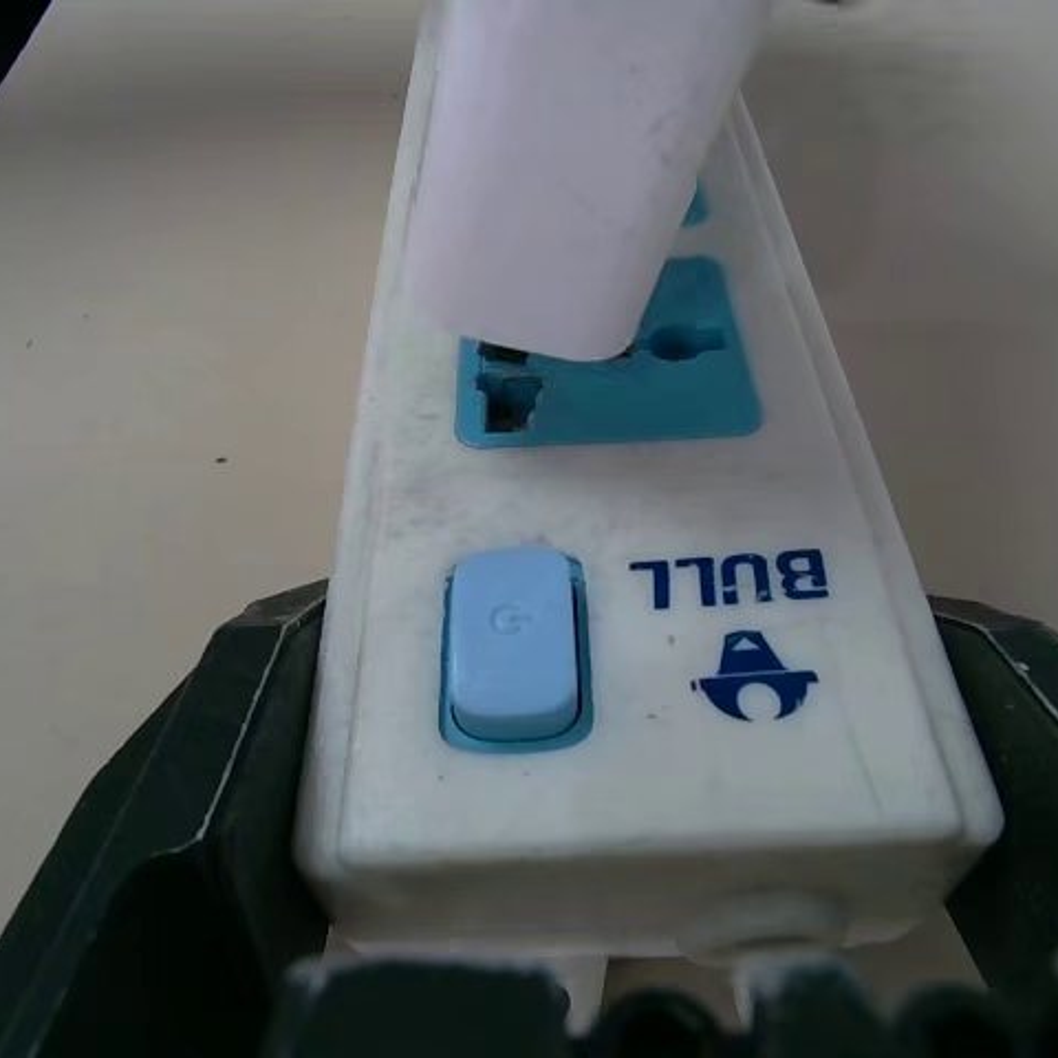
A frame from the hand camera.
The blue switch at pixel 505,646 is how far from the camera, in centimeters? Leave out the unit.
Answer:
7.2
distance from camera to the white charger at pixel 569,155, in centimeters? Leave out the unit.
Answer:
6.7
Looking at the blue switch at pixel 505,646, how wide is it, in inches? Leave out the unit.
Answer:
0.5
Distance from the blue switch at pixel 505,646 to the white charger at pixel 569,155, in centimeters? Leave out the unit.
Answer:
3.9
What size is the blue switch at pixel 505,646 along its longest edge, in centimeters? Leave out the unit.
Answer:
1.8
